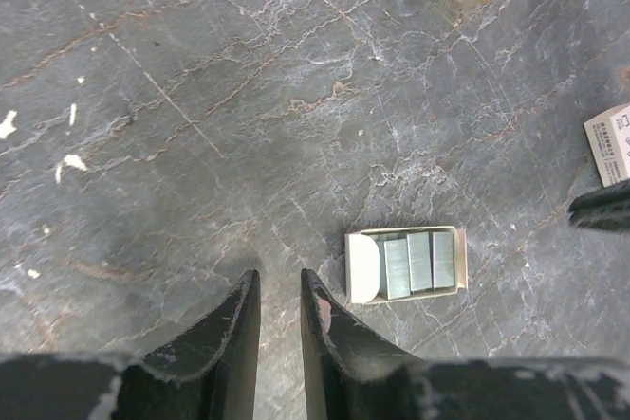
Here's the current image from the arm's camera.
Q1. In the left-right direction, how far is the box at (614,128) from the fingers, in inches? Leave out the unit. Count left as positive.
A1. -7.7

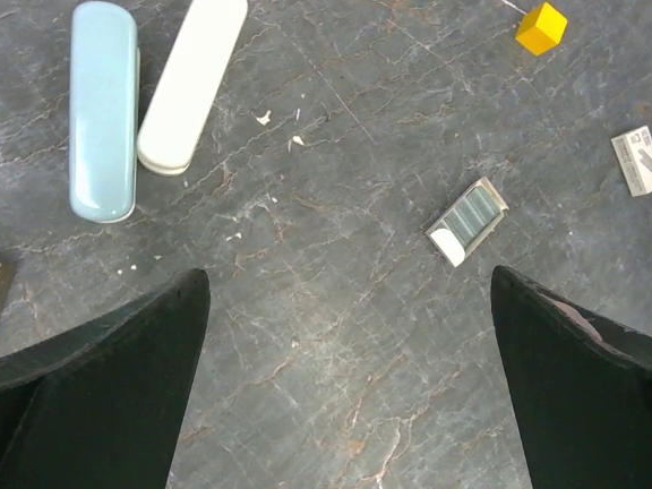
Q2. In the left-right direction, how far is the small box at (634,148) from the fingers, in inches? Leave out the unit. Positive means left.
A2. -9.5

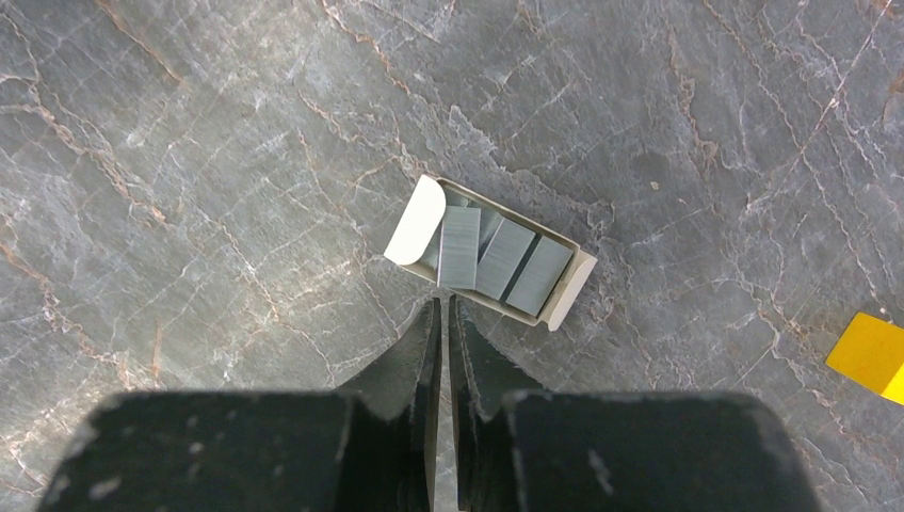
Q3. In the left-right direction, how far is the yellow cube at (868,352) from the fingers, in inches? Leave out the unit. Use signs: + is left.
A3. -6.4

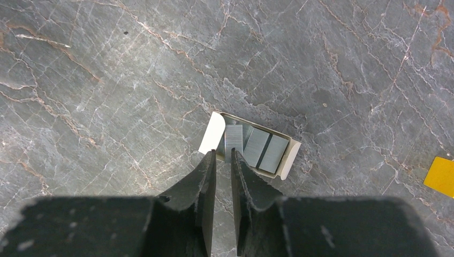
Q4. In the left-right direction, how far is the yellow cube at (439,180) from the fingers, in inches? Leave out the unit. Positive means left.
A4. -6.6

